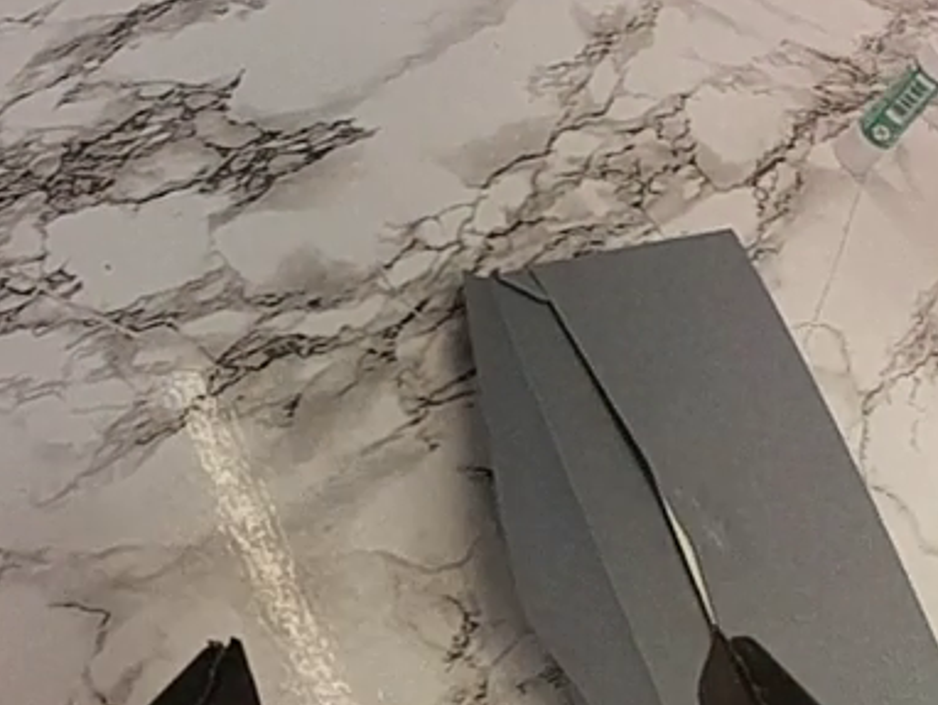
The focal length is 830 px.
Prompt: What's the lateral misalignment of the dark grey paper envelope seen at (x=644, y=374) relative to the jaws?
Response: 2.3 inches right

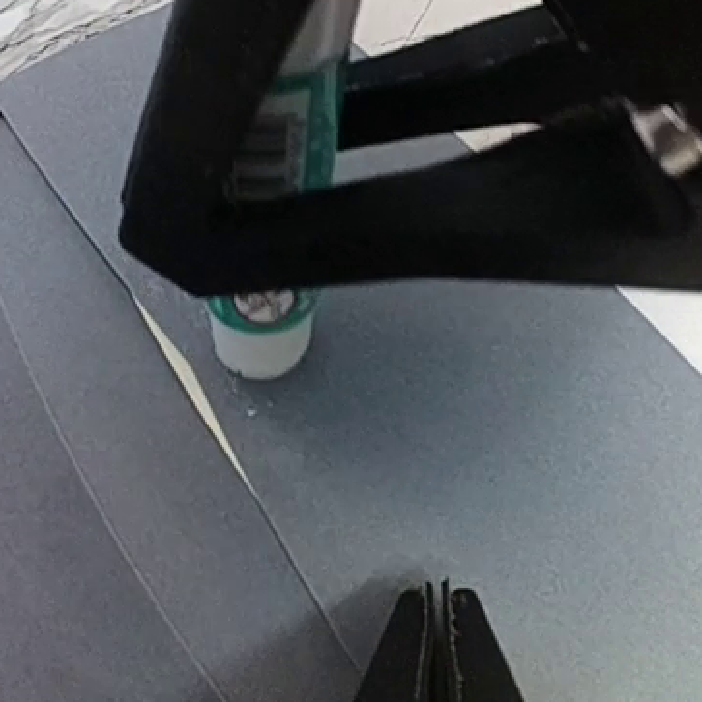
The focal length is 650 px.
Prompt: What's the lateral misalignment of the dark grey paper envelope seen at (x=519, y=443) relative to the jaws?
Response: 0.6 inches right

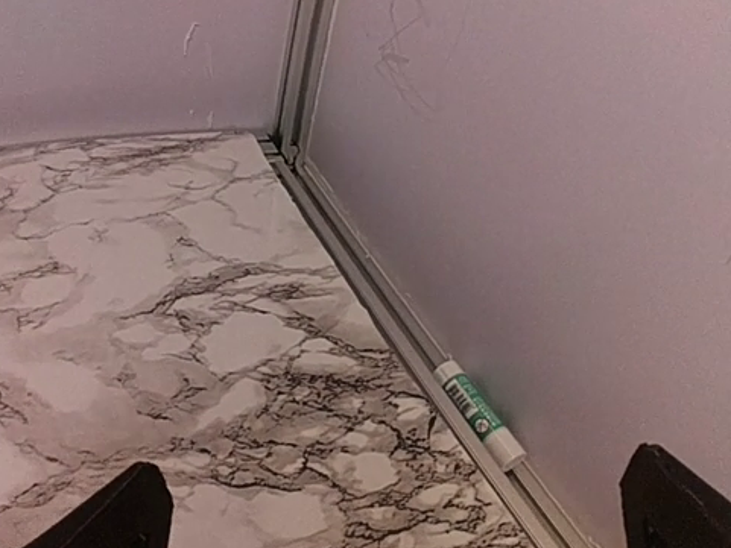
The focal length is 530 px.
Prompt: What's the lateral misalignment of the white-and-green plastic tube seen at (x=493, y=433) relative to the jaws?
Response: 2.6 inches right

